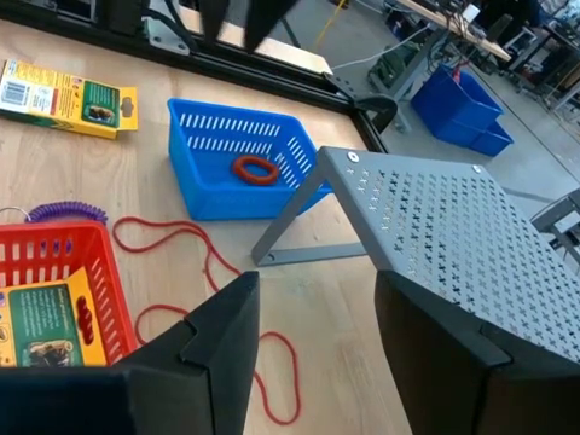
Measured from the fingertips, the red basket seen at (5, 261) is 21.2cm away.
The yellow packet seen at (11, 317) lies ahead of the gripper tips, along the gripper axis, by 9.8cm.
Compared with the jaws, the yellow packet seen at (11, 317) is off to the left.
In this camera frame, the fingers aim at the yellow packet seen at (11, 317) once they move down.
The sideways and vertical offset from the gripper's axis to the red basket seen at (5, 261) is 17.4cm left and 4.9cm down.
